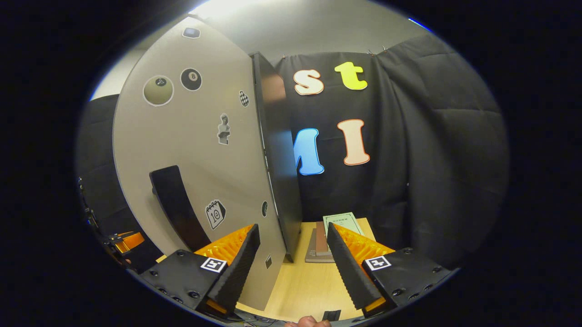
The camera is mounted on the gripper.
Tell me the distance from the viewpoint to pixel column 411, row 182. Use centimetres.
63
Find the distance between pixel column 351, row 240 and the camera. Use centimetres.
10
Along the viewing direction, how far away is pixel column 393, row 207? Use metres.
0.78
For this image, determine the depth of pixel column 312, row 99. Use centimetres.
81
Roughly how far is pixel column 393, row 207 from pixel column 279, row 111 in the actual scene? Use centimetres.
97
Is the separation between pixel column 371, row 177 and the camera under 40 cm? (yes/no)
no
